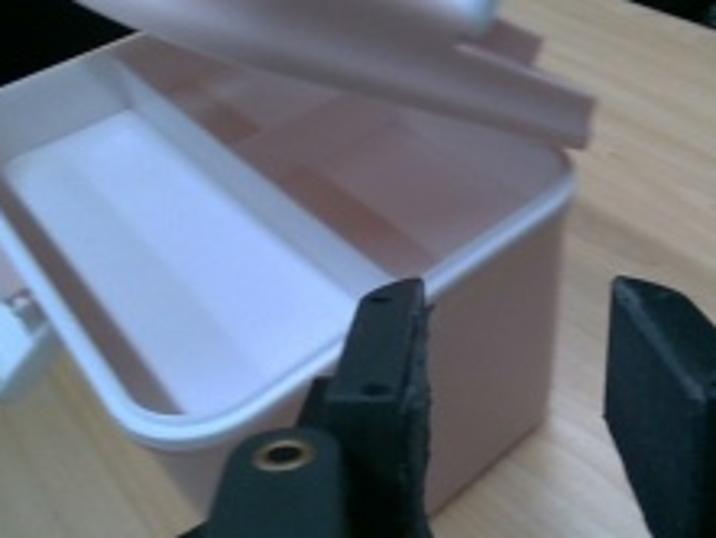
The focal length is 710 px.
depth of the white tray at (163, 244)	27.0 cm.
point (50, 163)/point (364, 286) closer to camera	Point (364, 286).
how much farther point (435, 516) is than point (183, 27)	15.5 cm.
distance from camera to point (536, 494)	28.3 cm.
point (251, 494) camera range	6.4 cm.
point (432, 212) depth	25.8 cm.
